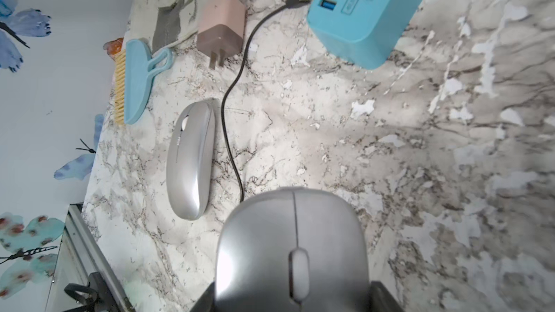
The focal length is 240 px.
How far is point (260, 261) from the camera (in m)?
0.075
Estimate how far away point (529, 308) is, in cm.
10.0
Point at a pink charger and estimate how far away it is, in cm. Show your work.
Position in the image: (220, 29)
Opposite edges: (197, 27), (244, 32)
Size in the image = sqrt((244 - 197)^2 + (32 - 27)^2) = 47 px
True size: about 4.5 cm
Depth = focal length * true size / size in the image = 240 * 4.5 / 47 = 23.0 cm
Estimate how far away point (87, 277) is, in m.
0.378
